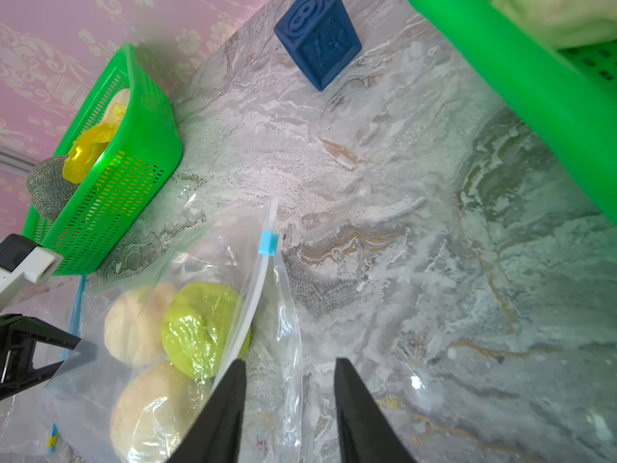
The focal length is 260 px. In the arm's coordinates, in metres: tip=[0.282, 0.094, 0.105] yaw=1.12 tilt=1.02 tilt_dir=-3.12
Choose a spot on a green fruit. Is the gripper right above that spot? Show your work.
Green fruit: at (198, 317)
Going straight down, the gripper lands at: (379, 363)
Offset right in the picture ≈ -0.117 m
Offset up in the picture ≈ 0.028 m
Picture right, in the arm's axes = (cos(yaw), sin(yaw)) = (cos(1.12), sin(1.12)) = (0.436, 0.900)
Picture up, in the arm's axes = (-sin(yaw), cos(yaw)) = (-0.900, 0.436)
Move = offset right · picture right + offset up · picture up = -0.117 · (0.436, 0.900) + 0.028 · (-0.900, 0.436) = (-0.076, -0.093) m
Goal = tip + move = (0.282, 0.094) + (-0.076, -0.093) = (0.206, 0.001) m
Length of the move = √((-0.076)² + (-0.093)²) = 0.120 m
Lined up (within 0.02 m)? 0.120 ≥ 0.02, so no
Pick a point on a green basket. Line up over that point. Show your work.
Green basket: at (139, 159)
Going straight down, the gripper lands at: (379, 363)
Offset right in the picture ≈ -0.280 m
Offset up in the picture ≈ 0.227 m
Picture right, in the arm's axes = (cos(yaw), sin(yaw)) = (cos(1.12), sin(1.12)) = (0.436, 0.900)
Picture up, in the arm's axes = (-sin(yaw), cos(yaw)) = (-0.900, 0.436)
Move = offset right · picture right + offset up · picture up = -0.280 · (0.436, 0.900) + 0.227 · (-0.900, 0.436) = (-0.326, -0.153) m
Goal = tip + move = (0.282, 0.094) + (-0.326, -0.153) = (-0.044, -0.059) m
Length of the move = √((-0.326)² + (-0.153)²) = 0.360 m
Lined up to begin with (within 0.02 m)? 0.360 ≥ 0.02, so no
